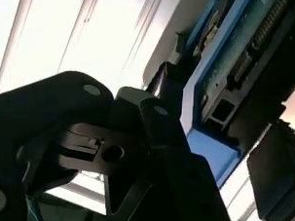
The 3D distance between the point at (195,29) and the ribbed counter at pixel (3,11) comes to 5.5 in.
Seen from the camera, the ribbed counter at pixel (3,11) lies at a depth of 11.6 in.
The camera depth at the point at (249,56) is 5.1 in.
Between the point at (87,16) and the point at (142,115), the distance is 7.7 in.
The photo places the point at (170,28) at a depth of 11.1 in.
